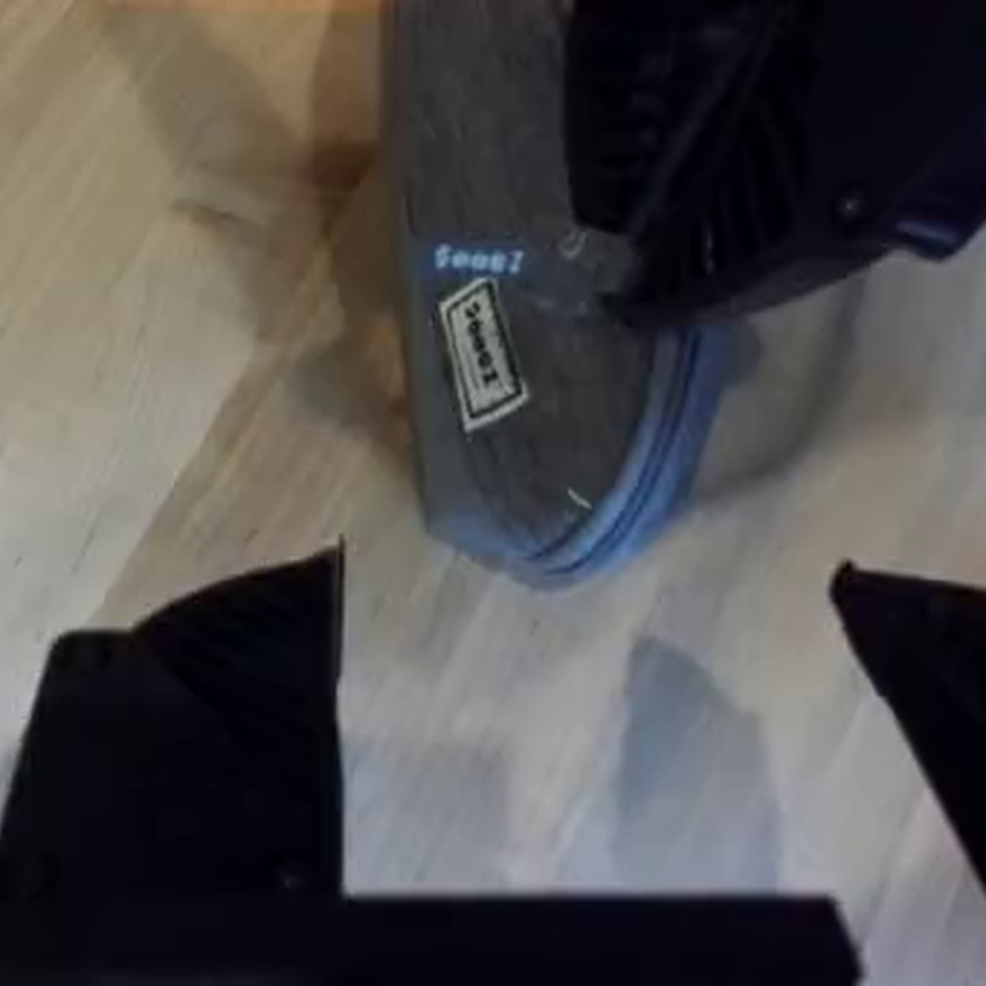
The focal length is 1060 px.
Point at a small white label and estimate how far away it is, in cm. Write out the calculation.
Location: (491, 390)
Edges: (469, 284), (496, 417)
Apparent span = √((496 − 469)² + (417 − 284)²) = 136 px
Physical span ≈ 3.5 cm
Depth = focal length × physical span / apparent span = 1060 × 3.5 / 136 = 27.3 cm
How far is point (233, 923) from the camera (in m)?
0.10
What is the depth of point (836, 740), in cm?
30.4
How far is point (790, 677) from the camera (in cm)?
30.7
